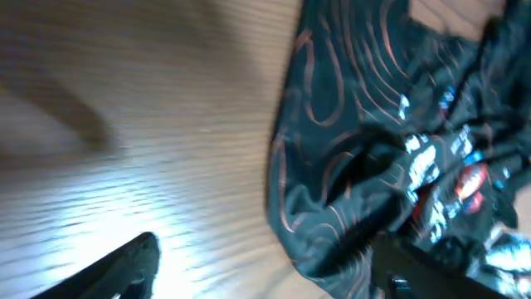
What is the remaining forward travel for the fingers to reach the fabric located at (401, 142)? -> For the fingertips to be even with the fabric located at (401, 142), the arm must advance 14.7 cm.
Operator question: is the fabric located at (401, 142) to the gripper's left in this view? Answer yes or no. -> No
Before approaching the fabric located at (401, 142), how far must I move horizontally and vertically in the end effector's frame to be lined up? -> The in-plane displacement from the gripper axis to the fabric located at (401, 142) amounts to 11.9 cm right and 2.7 cm down.
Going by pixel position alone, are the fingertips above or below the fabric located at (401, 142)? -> In the image, the fingertips are below the fabric located at (401, 142).
